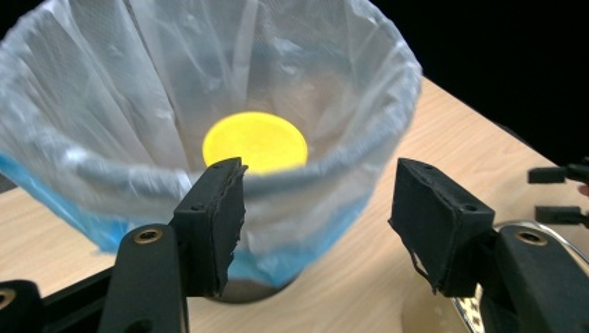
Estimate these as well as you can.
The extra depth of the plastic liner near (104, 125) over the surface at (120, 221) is 0.072m.
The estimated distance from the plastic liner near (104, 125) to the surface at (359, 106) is 0.188m.
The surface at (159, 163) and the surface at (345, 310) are 0.258m apart.
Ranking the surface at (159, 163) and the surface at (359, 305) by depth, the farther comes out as the surface at (359, 305).
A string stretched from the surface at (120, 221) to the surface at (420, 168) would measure 0.132m.
